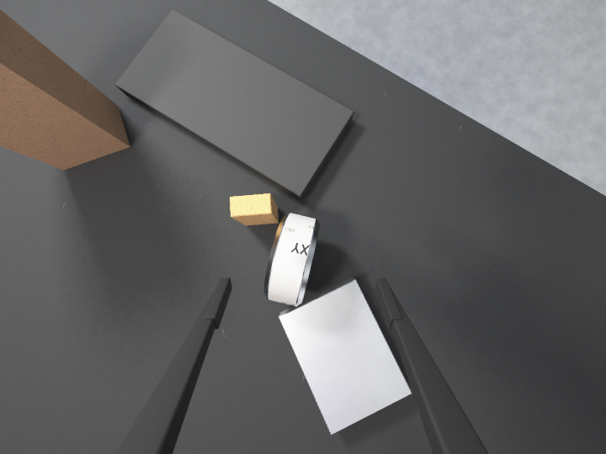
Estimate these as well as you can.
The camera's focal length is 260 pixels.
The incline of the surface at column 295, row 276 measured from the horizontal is 18°.
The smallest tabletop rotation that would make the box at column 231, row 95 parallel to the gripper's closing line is 32°.
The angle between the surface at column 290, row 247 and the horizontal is 11°.
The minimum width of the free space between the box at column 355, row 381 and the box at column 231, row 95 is 10.4 cm.
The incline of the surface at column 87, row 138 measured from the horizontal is 90°.
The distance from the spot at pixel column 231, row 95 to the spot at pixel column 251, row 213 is 15.4 cm.
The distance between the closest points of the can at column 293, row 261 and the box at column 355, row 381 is 0.7 cm.
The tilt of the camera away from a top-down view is 7°.
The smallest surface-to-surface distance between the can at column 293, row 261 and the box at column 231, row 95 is 2.8 cm.
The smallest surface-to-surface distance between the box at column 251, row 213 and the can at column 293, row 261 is 1.1 cm.
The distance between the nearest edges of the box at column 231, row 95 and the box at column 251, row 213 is 2.0 cm.
